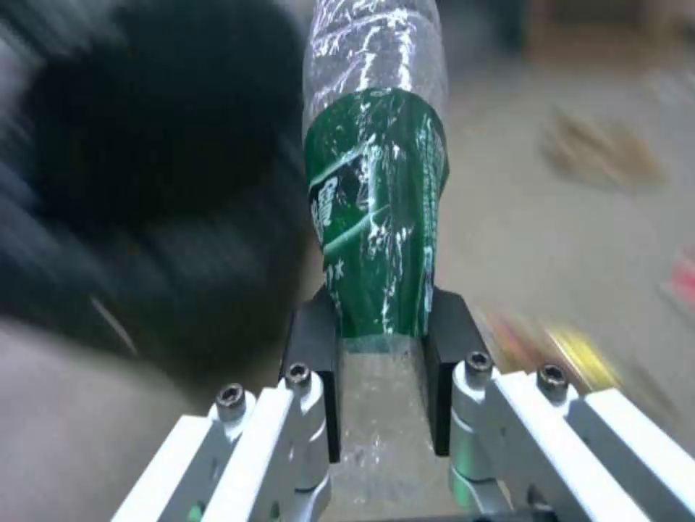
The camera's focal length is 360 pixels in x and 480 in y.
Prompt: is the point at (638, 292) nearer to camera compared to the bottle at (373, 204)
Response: No

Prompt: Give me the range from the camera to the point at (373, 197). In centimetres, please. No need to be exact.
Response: Approx. 11 centimetres

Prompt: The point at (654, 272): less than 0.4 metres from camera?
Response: No

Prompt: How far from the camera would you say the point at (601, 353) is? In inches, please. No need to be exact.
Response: Approx. 17 inches

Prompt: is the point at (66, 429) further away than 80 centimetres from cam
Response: No

